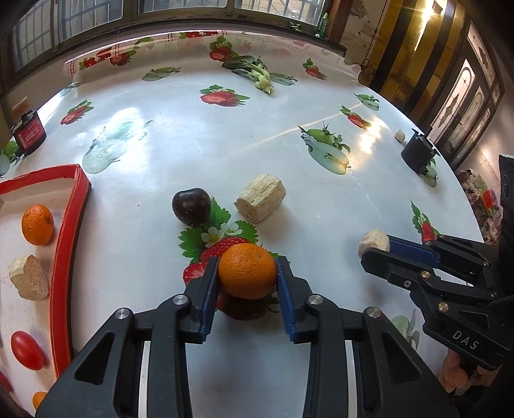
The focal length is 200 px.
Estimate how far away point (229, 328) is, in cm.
11.0
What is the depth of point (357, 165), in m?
0.23
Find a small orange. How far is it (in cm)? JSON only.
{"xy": [247, 269], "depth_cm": 10.3}
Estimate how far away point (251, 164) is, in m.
0.19
